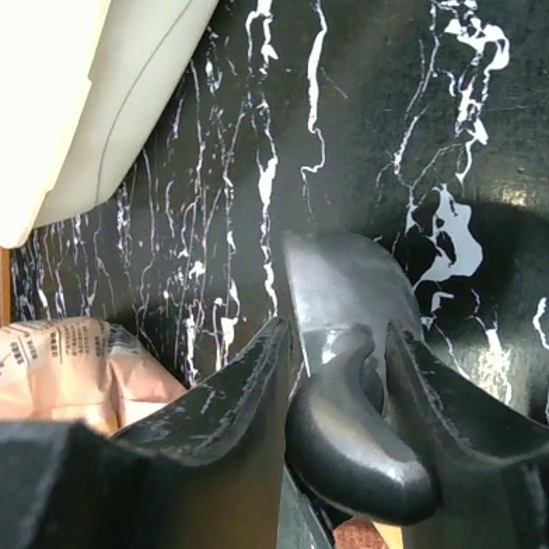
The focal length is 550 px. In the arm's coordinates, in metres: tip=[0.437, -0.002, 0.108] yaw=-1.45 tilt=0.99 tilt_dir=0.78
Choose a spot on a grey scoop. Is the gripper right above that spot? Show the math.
Grey scoop: at (341, 292)
Spot straight below the gripper: (506, 283)
Error right in the picture ≈ -0.017 m
Error up in the picture ≈ 0.007 m
Picture right, in the arm's axes = (cos(yaw), sin(yaw)) = (cos(-1.45), sin(-1.45)) = (0.121, -0.993)
Picture up, in the arm's axes = (-sin(yaw), cos(yaw)) = (0.993, 0.121)
Move = error right · picture right + error up · picture up = -0.017 · (0.121, -0.993) + 0.007 · (0.993, 0.121) = (0.005, 0.018) m
New position = tip + move = (0.437, -0.002) + (0.005, 0.018) = (0.442, 0.016) m
Length of the move = √(0.005² + 0.018²) = 0.019 m
Lined up (within 0.02 m)? 0.019 < 0.02, so yes
